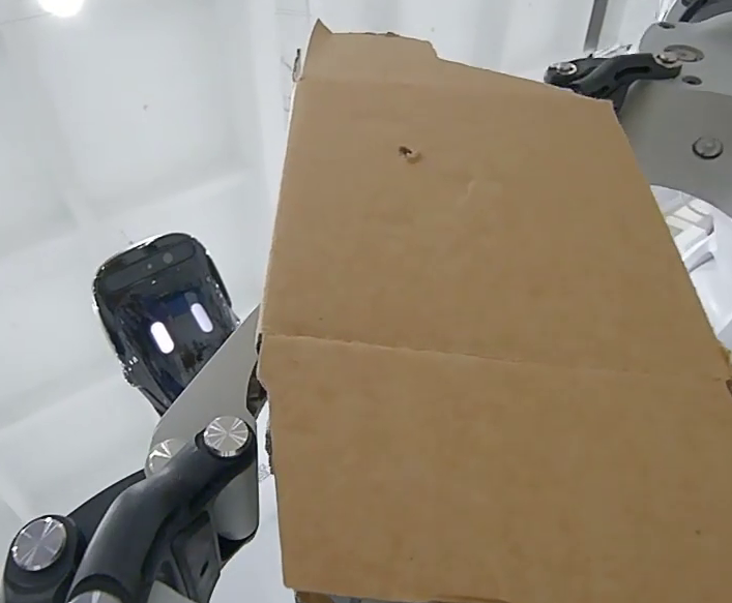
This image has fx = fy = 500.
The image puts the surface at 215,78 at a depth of 364.6 cm.
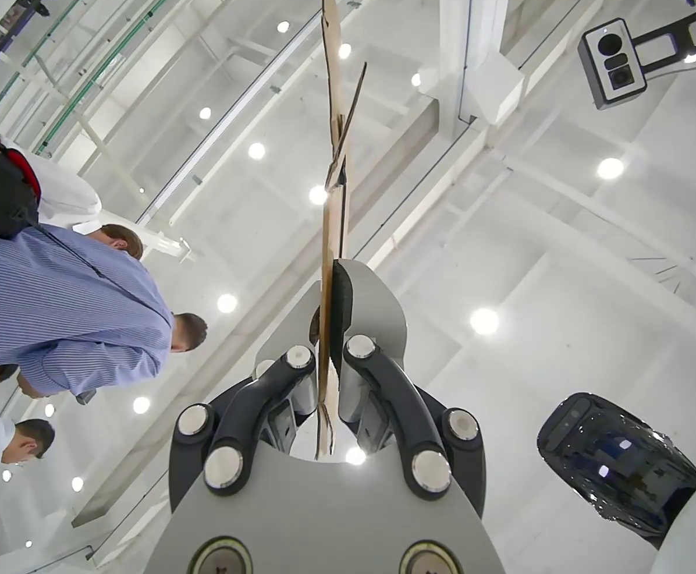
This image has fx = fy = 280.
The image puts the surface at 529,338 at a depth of 345.7 cm.
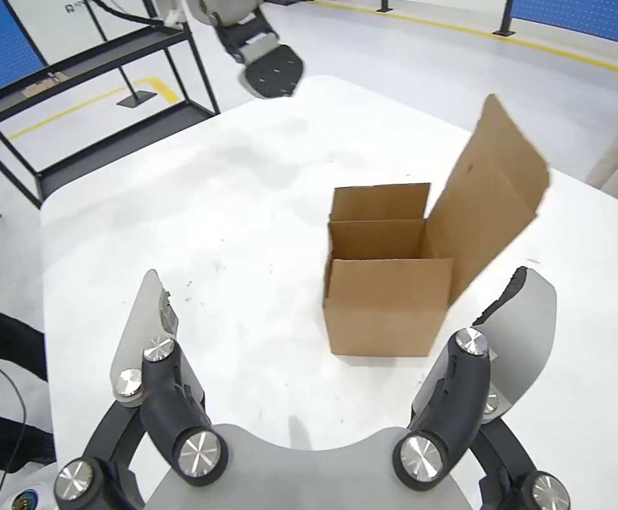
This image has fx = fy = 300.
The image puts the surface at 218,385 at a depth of 26.0 cm.
